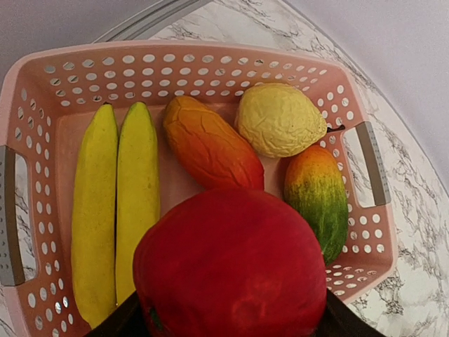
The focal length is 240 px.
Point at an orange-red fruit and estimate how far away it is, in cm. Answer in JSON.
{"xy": [210, 147], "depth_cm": 17.4}
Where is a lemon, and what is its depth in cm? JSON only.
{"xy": [279, 119], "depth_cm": 18.1}
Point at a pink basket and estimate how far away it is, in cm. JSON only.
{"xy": [182, 60], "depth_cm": 16.0}
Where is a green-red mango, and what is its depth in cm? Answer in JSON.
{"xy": [319, 196], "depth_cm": 19.4}
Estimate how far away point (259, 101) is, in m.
0.185
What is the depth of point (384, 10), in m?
0.269
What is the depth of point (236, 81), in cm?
20.2
